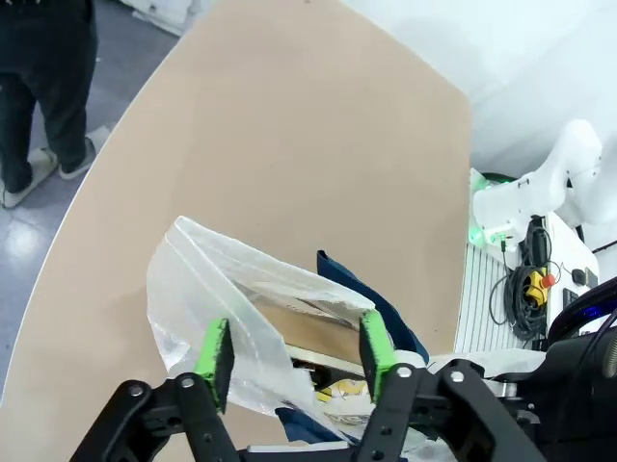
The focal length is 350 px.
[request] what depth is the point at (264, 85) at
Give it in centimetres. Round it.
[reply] 49 cm
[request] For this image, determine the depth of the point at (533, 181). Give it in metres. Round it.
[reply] 0.71 m
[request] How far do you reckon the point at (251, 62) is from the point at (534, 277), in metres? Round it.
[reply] 0.94 m
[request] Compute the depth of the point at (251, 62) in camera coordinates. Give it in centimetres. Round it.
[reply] 48 cm
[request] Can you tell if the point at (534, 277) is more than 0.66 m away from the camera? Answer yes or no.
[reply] yes
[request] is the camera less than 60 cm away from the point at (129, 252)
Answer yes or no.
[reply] yes
